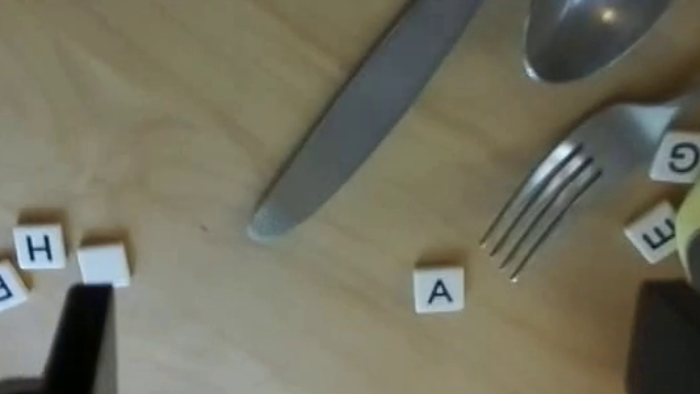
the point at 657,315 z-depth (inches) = 6.3
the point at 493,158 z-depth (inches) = 14.3
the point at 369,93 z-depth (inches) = 13.6
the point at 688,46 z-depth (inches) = 13.8
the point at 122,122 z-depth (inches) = 13.7
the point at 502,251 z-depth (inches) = 14.9
